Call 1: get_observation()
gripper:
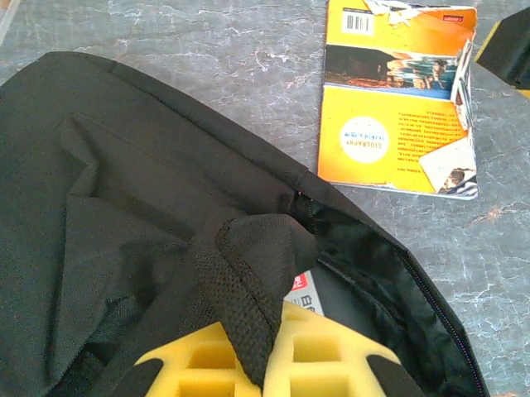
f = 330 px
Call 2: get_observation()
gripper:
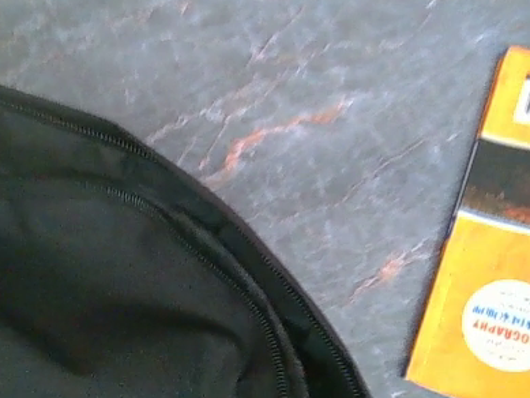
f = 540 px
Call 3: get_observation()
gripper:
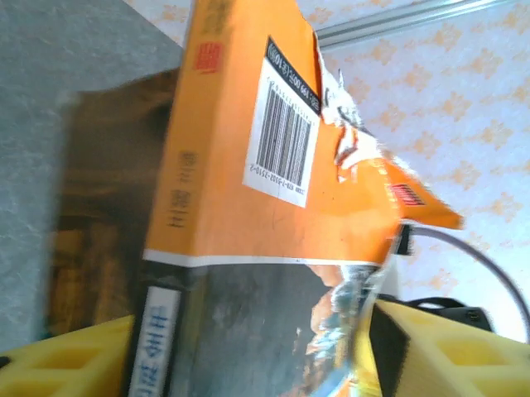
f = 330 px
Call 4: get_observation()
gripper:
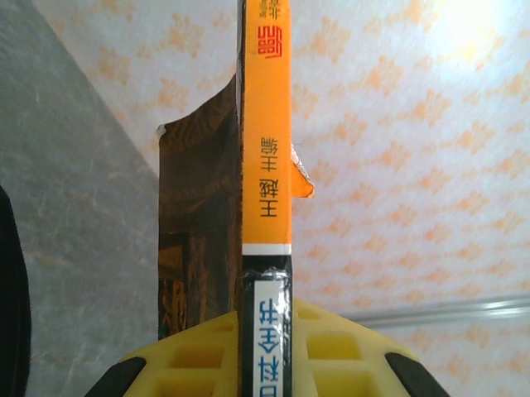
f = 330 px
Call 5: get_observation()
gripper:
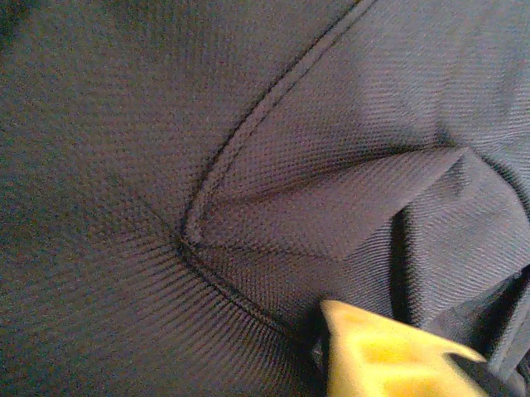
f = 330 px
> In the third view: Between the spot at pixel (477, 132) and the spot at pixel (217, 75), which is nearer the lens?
The spot at pixel (217, 75) is closest.
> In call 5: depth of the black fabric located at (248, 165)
7.7cm from the camera.
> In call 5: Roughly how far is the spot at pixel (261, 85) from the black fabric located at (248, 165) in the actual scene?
My estimate is 2.0cm.
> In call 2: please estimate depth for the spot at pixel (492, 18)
36.3cm or so.
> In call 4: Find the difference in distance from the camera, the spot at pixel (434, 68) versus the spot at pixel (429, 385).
I'd say 39.4cm.
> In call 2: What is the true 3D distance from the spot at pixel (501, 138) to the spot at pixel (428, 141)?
It comes to 4.5cm.
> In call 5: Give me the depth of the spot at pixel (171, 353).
Somewhere near 6.0cm.
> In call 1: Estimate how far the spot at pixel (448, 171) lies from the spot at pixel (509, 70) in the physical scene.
roughly 11.2cm
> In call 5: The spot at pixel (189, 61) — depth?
7.1cm or so.
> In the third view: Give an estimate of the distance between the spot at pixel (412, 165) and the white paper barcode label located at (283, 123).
The distance is about 67.3cm.
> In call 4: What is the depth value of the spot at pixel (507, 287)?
The spot at pixel (507, 287) sits about 73.5cm away.
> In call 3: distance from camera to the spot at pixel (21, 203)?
Roughly 32.9cm.
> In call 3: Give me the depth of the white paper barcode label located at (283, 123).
Its depth is about 7.8cm.
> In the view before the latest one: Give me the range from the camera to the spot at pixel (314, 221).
I'd estimate 66.3cm.
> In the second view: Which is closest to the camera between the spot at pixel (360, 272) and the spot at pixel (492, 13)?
The spot at pixel (360, 272) is the nearer one.
